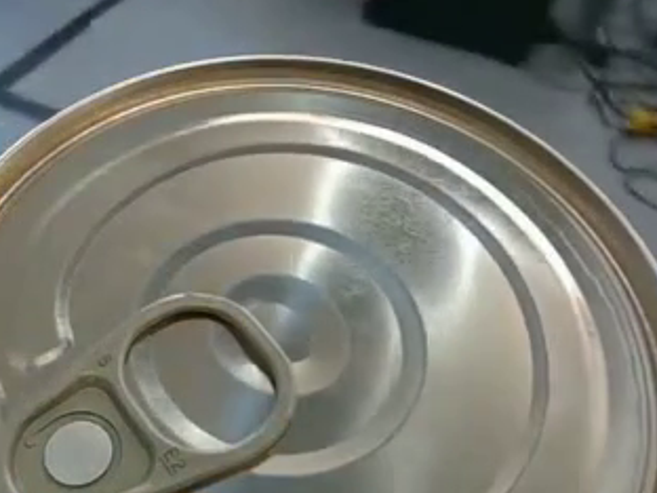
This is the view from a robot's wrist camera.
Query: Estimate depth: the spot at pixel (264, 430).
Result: 74 millimeters
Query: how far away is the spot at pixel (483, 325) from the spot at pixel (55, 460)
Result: 52 millimeters
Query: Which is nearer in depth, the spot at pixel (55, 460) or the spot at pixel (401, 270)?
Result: The spot at pixel (55, 460)
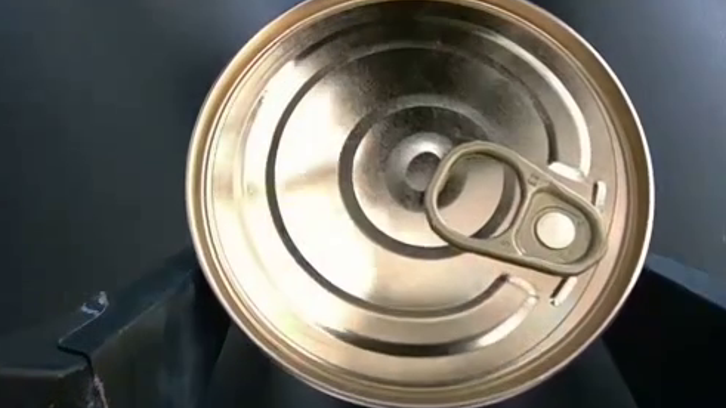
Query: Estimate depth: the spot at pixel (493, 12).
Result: 84 millimeters
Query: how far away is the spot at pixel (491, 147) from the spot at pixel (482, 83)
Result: 13 millimeters
